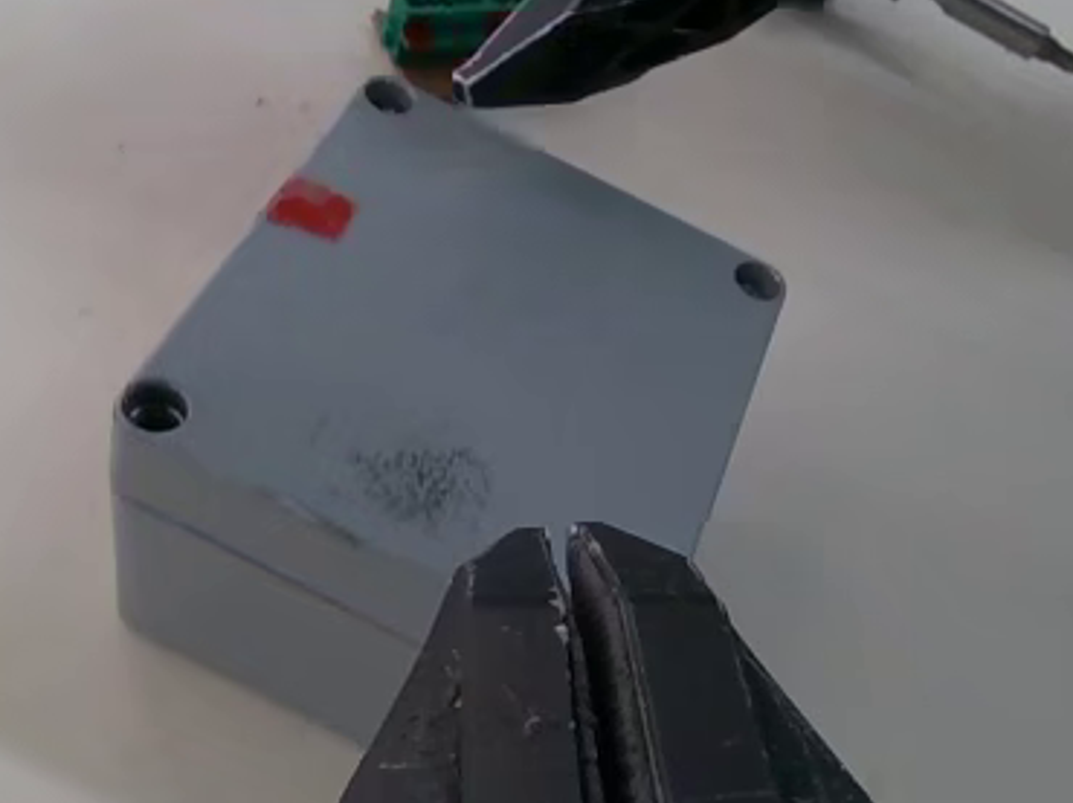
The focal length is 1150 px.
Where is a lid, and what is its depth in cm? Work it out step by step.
Pixel: (500, 343)
Edge pixels: (222, 267), (709, 511)
Apparent size = √((709 − 222)² + (511 − 267)²) = 545 px
Actual size ≈ 7.1 cm
Distance = focal length × actual size ÷ apparent size = 1150 × 7.1 ÷ 545 = 15.0 cm
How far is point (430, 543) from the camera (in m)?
0.14
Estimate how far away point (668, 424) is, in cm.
15.6
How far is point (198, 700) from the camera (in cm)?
17.5
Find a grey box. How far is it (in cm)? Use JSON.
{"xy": [236, 589], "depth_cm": 15.4}
